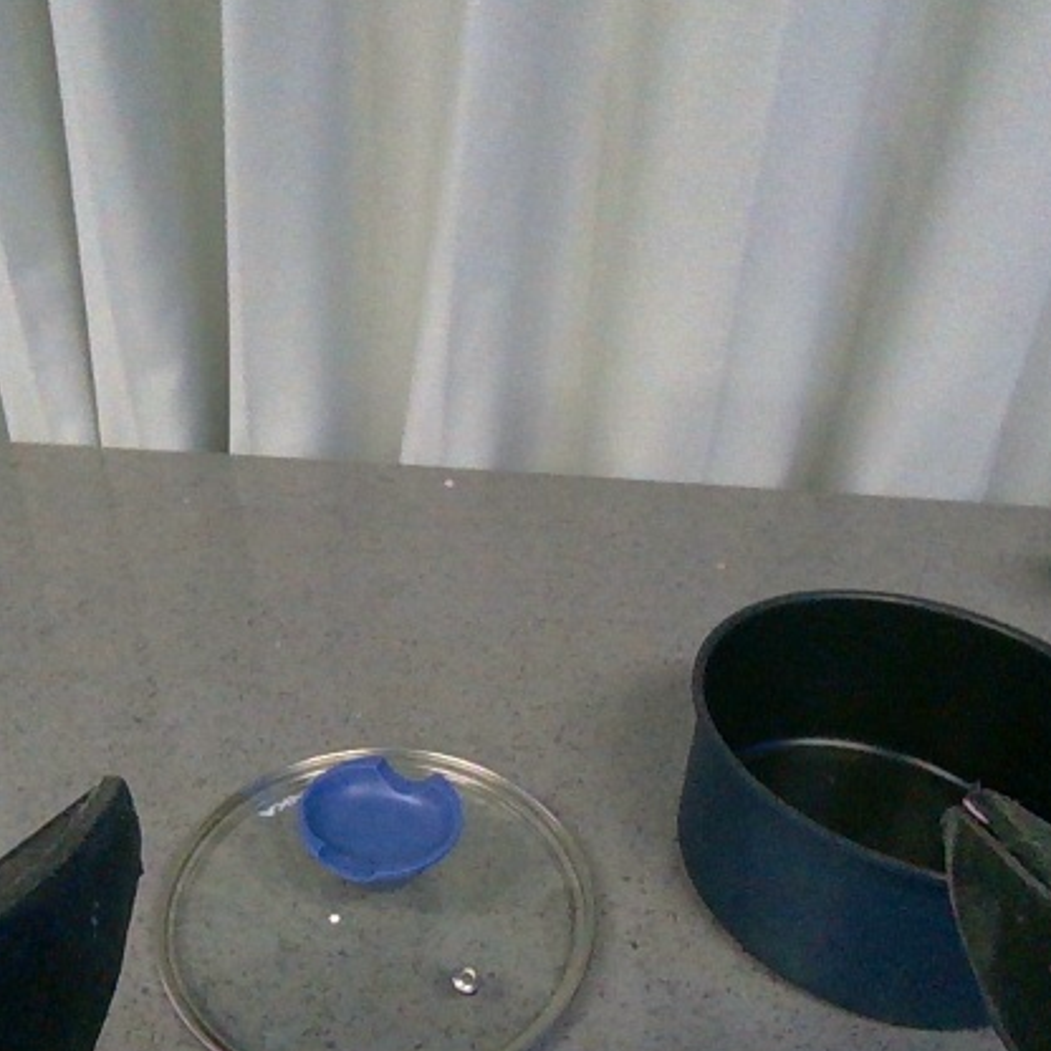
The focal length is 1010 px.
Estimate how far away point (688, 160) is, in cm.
61.1
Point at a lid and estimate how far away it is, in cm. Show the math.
Location: (382, 918)
Edges: (155, 928), (597, 928)
Size in the image = 597 − 155 = 442 px
Real size ≈ 16.8 cm
Depth = focal length × real size ÷ size in the image = 1010 × 16.8 ÷ 442 = 38.4 cm
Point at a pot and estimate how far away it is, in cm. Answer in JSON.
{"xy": [920, 799], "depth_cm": 44.9}
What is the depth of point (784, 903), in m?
0.35
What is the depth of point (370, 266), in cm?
68.4
